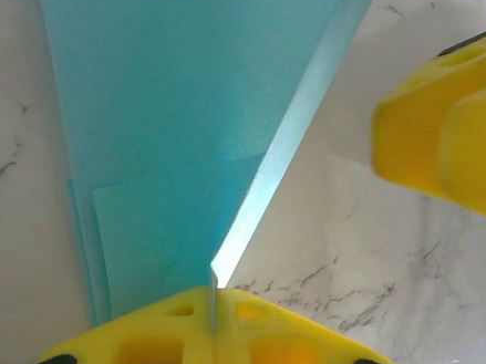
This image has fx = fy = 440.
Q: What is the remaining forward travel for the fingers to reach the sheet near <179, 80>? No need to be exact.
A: about 0.03 m
